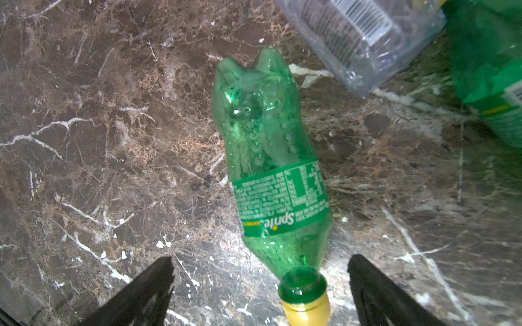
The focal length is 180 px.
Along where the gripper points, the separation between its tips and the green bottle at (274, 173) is 0.022 metres.
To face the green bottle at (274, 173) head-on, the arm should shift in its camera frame up.
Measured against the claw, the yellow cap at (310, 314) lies right.
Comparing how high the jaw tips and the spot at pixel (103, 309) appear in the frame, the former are higher.
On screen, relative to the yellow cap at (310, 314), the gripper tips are higher.
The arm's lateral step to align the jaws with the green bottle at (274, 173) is 0.009 metres right.
